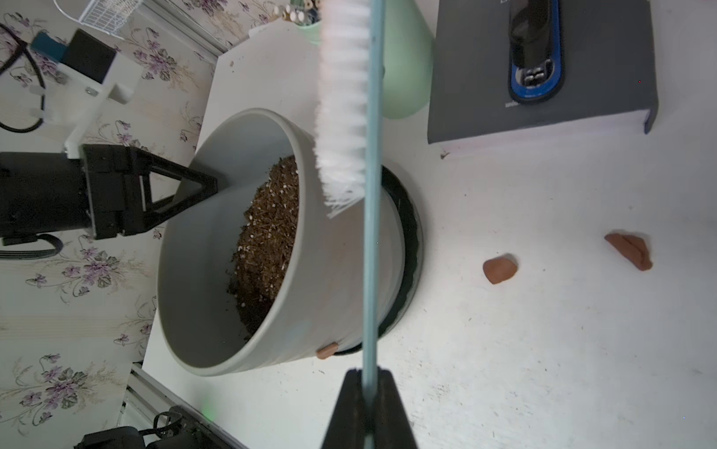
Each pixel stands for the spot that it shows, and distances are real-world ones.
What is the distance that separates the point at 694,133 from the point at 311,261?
0.28 meters

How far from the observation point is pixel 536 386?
0.24 meters

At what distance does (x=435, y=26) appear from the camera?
35.8 cm

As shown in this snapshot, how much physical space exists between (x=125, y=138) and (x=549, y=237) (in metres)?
0.80

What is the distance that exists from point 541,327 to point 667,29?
242 millimetres

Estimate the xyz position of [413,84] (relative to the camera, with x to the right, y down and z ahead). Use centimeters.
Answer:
(6.1, -14.5, 32.5)

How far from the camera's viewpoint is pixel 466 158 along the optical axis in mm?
304

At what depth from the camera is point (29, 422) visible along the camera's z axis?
0.54m

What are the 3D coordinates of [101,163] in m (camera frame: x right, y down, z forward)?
(-0.193, -0.043, 0.222)

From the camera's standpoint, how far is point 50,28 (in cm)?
54.7

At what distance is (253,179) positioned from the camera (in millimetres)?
320

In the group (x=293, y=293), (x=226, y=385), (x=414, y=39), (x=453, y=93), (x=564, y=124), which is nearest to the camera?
(x=293, y=293)

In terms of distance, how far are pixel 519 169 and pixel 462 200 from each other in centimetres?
5.7

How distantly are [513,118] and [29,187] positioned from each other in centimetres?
36.2

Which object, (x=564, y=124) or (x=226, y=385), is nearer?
(x=564, y=124)

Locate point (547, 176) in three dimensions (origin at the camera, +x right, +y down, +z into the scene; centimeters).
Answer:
(16.6, -3.9, 26.0)

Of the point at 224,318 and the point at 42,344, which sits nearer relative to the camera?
the point at 224,318

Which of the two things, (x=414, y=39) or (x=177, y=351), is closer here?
(x=177, y=351)

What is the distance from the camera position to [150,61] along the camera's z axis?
2.211 ft

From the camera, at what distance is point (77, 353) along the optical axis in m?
0.58

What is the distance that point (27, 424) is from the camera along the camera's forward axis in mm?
536

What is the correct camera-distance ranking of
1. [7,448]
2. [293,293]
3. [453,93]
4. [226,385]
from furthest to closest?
[7,448], [226,385], [453,93], [293,293]

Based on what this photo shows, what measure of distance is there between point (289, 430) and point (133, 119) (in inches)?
26.79
